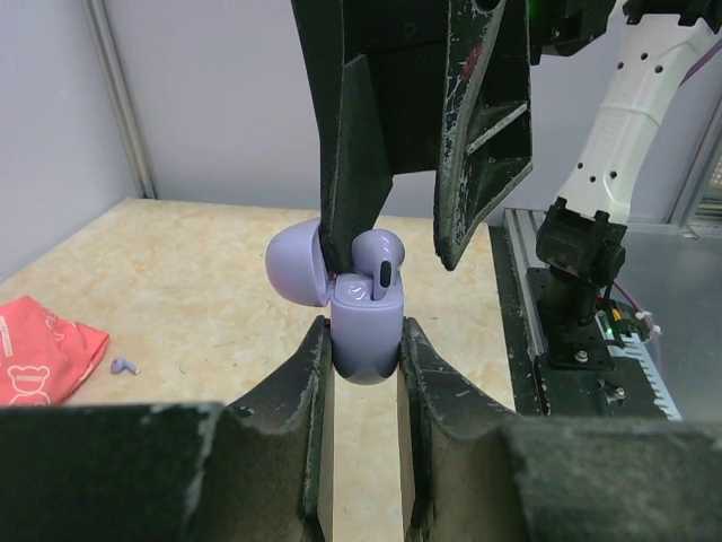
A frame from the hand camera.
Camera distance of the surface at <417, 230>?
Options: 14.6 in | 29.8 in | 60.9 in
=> 29.8 in
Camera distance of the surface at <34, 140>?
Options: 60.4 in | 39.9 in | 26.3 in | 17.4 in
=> 26.3 in
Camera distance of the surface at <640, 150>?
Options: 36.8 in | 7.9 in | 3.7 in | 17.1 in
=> 17.1 in
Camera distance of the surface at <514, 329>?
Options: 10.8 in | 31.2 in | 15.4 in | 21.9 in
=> 21.9 in
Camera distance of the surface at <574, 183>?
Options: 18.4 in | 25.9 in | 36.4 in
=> 18.4 in
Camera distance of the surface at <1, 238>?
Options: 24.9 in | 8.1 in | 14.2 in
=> 24.9 in
